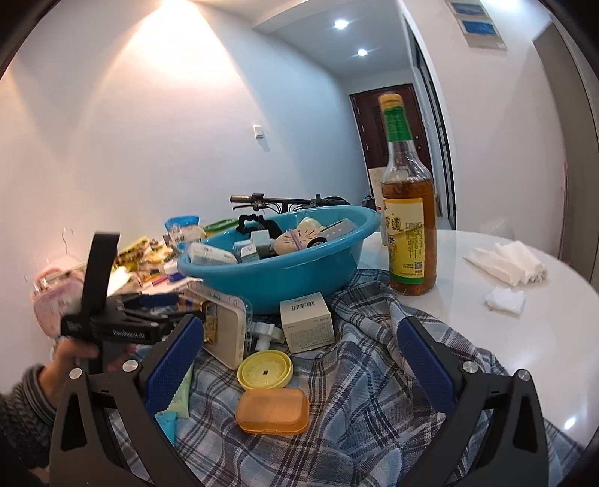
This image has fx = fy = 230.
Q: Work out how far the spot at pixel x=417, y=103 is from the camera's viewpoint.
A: 115.0 in.
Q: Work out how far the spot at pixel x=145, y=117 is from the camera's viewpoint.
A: 30.3 in.
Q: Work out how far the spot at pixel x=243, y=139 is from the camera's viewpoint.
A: 53.2 in.
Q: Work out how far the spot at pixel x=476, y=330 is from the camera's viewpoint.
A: 7.4 in.
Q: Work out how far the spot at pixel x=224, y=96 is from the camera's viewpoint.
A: 46.4 in.
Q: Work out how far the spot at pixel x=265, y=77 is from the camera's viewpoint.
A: 59.2 in.
